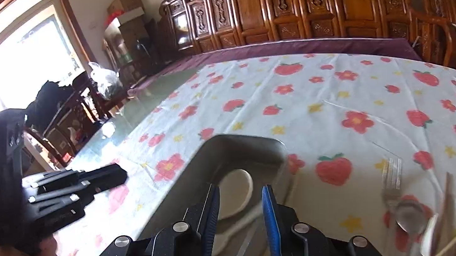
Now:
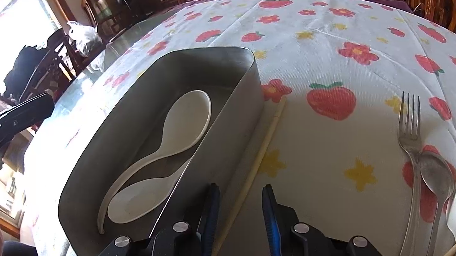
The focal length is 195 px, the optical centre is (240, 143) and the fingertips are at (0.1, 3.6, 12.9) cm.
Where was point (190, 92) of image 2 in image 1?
[235, 171]
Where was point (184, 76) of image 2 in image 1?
[226, 153]
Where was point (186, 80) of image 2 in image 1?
[227, 156]
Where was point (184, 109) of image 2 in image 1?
[230, 184]
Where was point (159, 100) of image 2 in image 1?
[206, 173]
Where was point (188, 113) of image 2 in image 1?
[232, 185]
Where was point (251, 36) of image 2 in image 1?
[271, 109]
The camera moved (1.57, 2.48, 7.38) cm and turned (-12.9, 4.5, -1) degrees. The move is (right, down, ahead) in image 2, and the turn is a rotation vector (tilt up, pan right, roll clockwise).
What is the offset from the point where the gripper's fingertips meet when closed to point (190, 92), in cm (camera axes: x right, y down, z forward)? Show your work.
In image 1: (235, 171)
Lens distortion: small
Corrected for the turn = (235, 171) rotated by (12.9, -4.5, 1) degrees = (220, 127)
Parallax in y = 127 - 92 = 35 px
Pixels from centre = 127 - 143 = -16 px
Depth = (focal length * move down - pixels from centre * move ahead) / parallax = (195 * 2.48 - (-16) * 7.38) / 35 = (483.6 - (-118.08)) / 35 = 601.68 / 35 = 17.2 cm
Right of the camera: about -4.6 cm
Down from the camera: about -4.7 cm
Offset = (right, down, depth) - fingertips = (-4.6, -4.7, 17.2) - (0.1, 3.6, 12.9) = (-4.7, -8.3, 4.3) cm
Is that point where the fingertips would close? no
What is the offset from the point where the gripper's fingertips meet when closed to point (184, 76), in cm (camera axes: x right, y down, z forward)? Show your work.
In image 1: (226, 153)
Lens distortion: too large to triangulate
Depth: about 20.8 cm
Right of the camera: about -6.4 cm
Down from the camera: about -7.7 cm
Offset = (right, down, depth) - fingertips = (-6.4, -7.7, 20.8) - (0.1, 3.6, 12.9) = (-6.5, -11.3, 7.9) cm
Is that point where the fingertips would close? no
